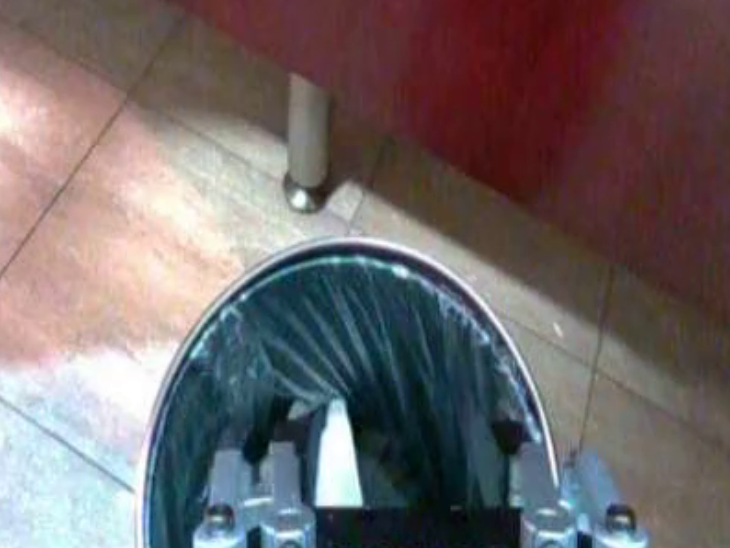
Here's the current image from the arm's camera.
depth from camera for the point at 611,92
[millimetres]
Depth: 397 millimetres.
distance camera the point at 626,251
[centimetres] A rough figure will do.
47 centimetres from the camera.
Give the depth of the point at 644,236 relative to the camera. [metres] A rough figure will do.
Depth: 0.45 metres.
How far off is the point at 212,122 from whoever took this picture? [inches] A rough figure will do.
Somewhere near 29 inches.
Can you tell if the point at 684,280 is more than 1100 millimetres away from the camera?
nope
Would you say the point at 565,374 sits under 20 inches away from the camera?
nope
